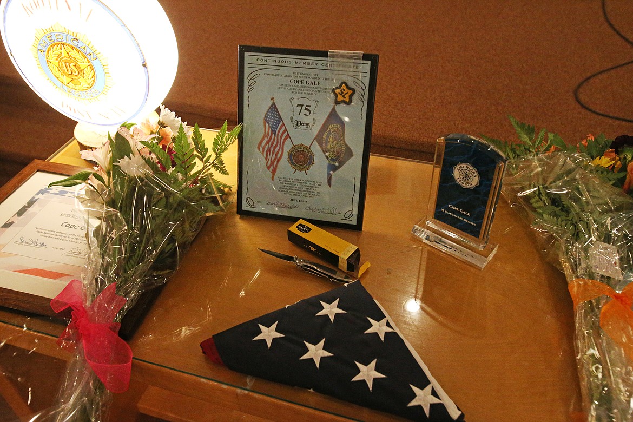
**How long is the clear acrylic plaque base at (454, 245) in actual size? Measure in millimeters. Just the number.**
132

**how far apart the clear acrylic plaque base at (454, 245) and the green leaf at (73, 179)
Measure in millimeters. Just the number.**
589

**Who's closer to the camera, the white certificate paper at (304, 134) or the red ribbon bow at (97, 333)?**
red ribbon bow

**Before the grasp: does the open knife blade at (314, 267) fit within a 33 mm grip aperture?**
yes

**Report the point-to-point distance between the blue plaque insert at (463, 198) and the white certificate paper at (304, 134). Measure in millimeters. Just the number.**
262

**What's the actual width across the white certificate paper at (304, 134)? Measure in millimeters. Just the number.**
201

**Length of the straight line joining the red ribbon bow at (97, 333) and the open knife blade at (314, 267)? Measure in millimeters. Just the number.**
317

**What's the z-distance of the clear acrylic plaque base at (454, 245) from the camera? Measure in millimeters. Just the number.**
1050

